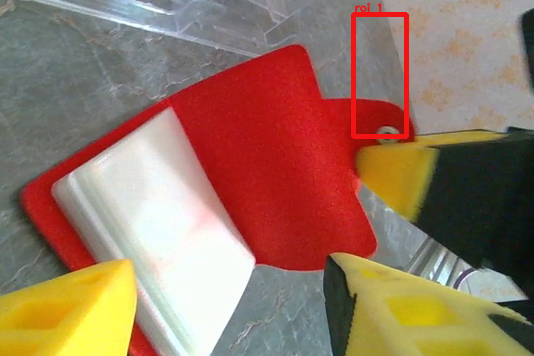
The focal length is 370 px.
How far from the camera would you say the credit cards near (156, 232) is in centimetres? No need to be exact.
15 cm or so.
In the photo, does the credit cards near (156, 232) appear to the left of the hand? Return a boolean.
true
